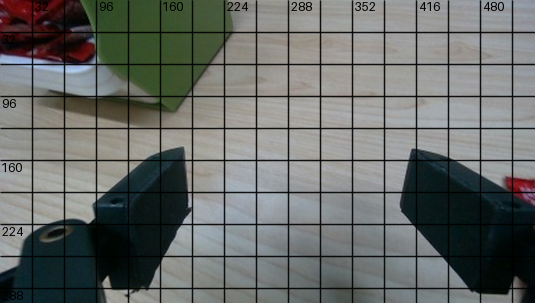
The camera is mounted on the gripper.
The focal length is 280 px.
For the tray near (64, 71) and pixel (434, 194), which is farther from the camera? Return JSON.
{"value": "tray near (64, 71)"}
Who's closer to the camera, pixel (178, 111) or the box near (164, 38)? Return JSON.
{"value": "box near (164, 38)"}
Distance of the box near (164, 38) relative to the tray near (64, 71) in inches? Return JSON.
{"value_in": 2.5}
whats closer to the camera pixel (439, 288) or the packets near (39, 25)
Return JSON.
{"value": "pixel (439, 288)"}
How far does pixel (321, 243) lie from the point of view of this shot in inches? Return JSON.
{"value_in": 5.4}
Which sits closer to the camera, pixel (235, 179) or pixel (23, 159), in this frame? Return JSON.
{"value": "pixel (235, 179)"}
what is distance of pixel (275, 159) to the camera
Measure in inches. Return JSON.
{"value_in": 6.7}
